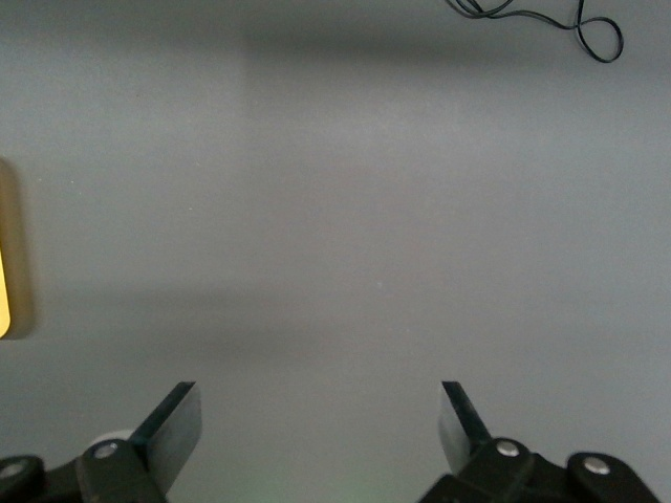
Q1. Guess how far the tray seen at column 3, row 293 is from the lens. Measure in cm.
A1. 57 centimeters.

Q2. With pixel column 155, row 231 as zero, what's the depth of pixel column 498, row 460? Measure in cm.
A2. -48 centimeters.

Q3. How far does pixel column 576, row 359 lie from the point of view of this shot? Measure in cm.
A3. 64 centimeters.

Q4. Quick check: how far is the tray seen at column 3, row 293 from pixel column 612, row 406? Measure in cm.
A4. 95 centimeters.

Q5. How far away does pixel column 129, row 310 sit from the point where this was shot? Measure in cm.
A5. 60 centimeters.

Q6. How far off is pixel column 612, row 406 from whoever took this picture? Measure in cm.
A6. 66 centimeters.

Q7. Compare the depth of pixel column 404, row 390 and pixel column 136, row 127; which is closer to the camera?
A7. Pixel column 136, row 127.

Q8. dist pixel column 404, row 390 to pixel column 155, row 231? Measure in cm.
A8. 44 centimeters.

